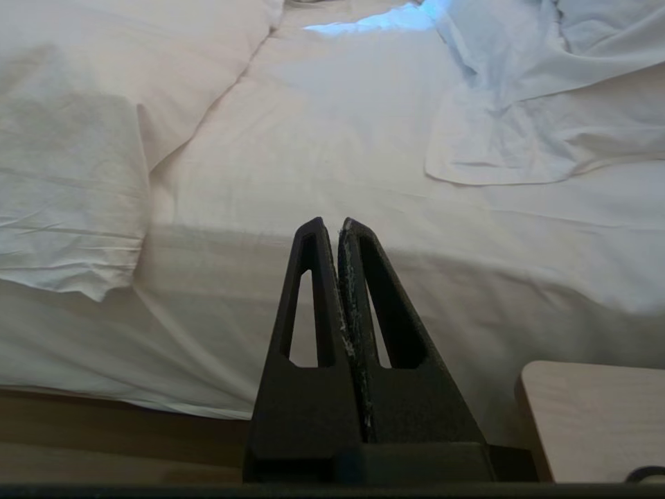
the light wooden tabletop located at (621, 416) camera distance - 30.6 centimeters.
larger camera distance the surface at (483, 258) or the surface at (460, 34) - The surface at (460, 34).
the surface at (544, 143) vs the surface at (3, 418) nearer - The surface at (544, 143).
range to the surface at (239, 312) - 39.4 centimeters.
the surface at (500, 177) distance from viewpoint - 40.0 centimeters.
